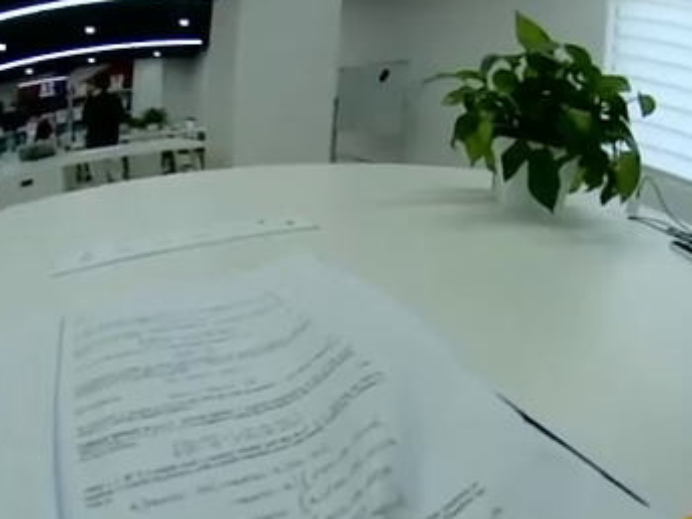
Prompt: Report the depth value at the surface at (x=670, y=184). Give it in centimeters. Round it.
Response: 170 centimetres.

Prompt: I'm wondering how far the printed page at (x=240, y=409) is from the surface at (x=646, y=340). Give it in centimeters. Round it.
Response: 30 centimetres.

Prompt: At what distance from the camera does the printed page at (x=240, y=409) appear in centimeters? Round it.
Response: 16 centimetres.

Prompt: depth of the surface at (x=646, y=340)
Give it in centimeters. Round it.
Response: 27 centimetres.

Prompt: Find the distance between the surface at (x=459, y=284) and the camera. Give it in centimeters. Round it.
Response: 34 centimetres.

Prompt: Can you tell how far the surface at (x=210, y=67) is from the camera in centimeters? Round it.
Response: 277 centimetres.

